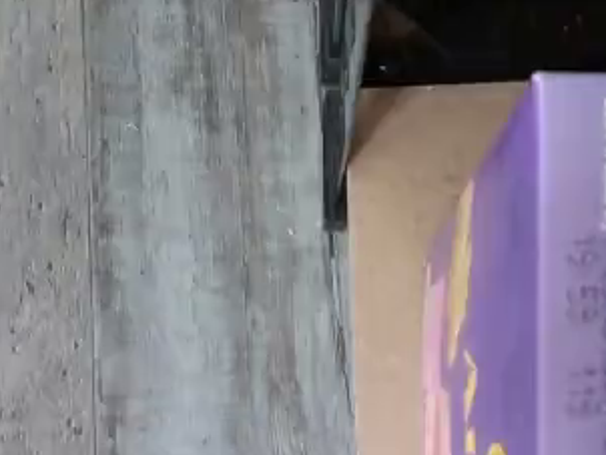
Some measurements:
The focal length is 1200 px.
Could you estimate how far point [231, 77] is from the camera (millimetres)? 450
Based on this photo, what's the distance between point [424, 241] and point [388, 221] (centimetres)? 1.3
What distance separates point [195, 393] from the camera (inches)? 16.9
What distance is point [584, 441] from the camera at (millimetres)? 159
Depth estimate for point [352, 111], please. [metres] 0.307
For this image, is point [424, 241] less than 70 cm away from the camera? Yes
